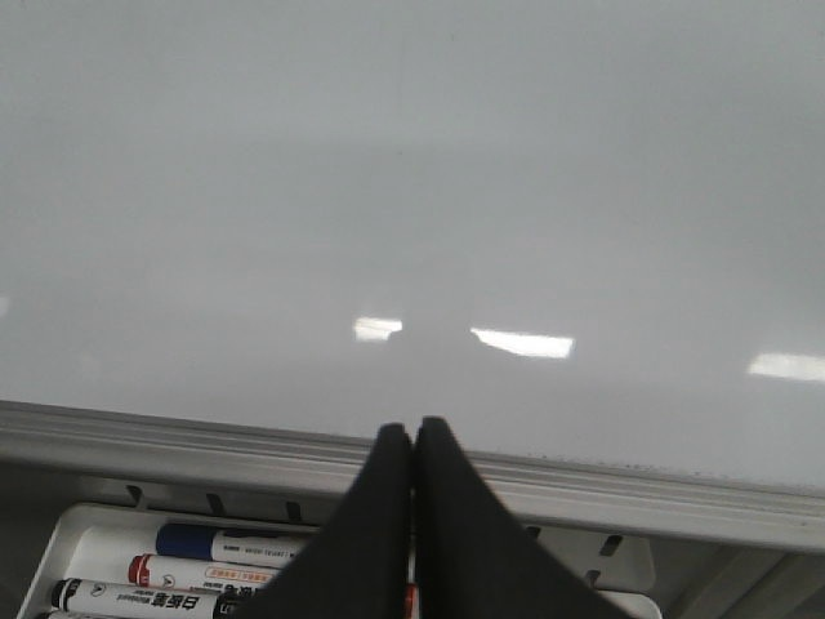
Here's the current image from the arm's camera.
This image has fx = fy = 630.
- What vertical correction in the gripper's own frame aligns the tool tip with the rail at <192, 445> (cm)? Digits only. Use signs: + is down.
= 4.4
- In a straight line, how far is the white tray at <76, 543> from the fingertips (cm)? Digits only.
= 29.7
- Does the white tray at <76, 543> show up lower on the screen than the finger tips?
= yes
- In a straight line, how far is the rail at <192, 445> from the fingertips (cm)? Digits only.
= 11.2
